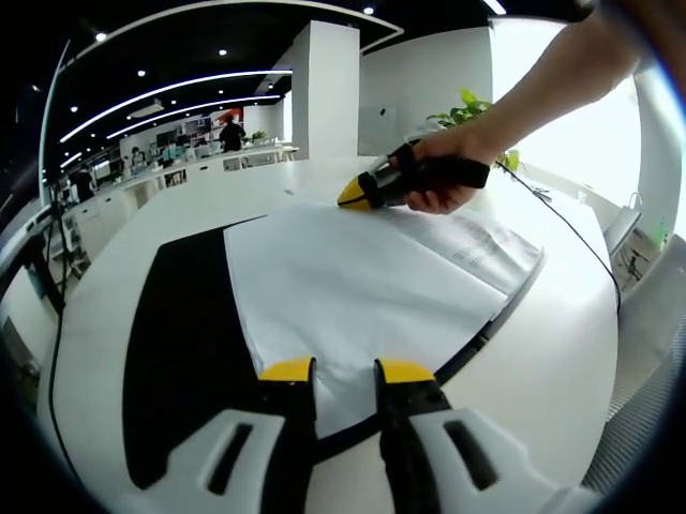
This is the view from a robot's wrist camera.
Measured from the camera, is the point at x=368, y=238 farther than the point at x=397, y=392?
Yes

I'm wondering how far the point at x=373, y=209 is from the point at x=507, y=231.
Approximately 0.204 m

What depth does the camera see the point at x=507, y=231 at?
Approximately 0.267 m

Between the point at x=498, y=305 and the point at x=373, y=209, which is nearer the lens?
The point at x=498, y=305

Say whether the point at x=435, y=103 is located less than 1 m from the camera that shot this.
No

Estimate depth: the point at x=498, y=125.
Approximately 0.177 m

distance the point at x=498, y=305 and the point at x=368, y=238
Approximately 0.151 m

